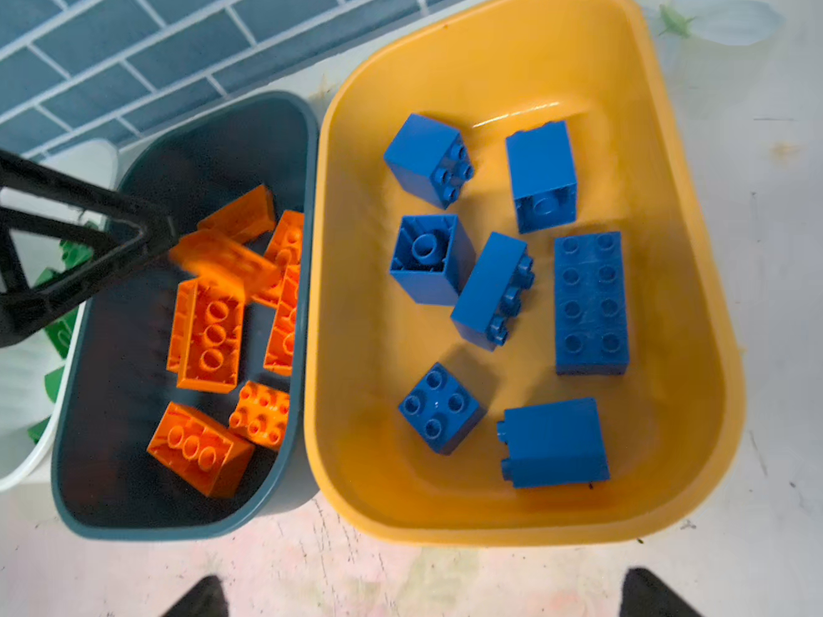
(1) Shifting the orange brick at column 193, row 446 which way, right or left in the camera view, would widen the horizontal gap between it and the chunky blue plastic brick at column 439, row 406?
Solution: left
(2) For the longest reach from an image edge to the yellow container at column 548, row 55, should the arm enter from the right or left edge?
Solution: left
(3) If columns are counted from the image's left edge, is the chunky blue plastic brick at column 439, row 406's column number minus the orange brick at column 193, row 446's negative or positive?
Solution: positive
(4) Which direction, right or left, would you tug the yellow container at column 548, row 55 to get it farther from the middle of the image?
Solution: right
